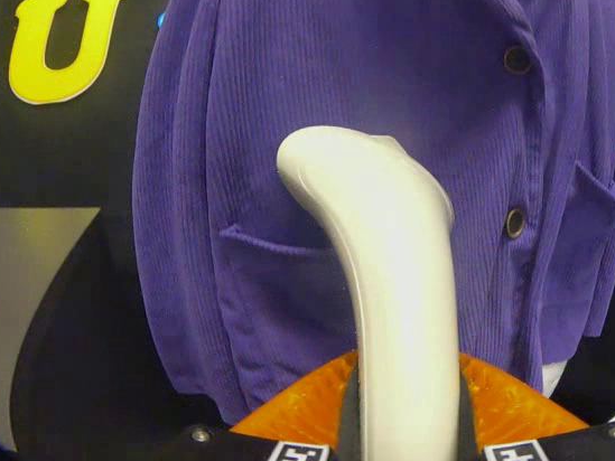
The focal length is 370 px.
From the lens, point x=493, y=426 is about eight centimetres away.
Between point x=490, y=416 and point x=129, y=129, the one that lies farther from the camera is point x=129, y=129.
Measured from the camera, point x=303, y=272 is twenty centimetres away.
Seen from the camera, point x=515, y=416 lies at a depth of eight centimetres.
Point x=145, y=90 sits twenty centimetres from the camera.
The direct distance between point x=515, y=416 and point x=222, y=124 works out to nineteen centimetres.
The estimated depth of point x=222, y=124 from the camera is nineteen centimetres.
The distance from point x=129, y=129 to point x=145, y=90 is fifty-six centimetres.
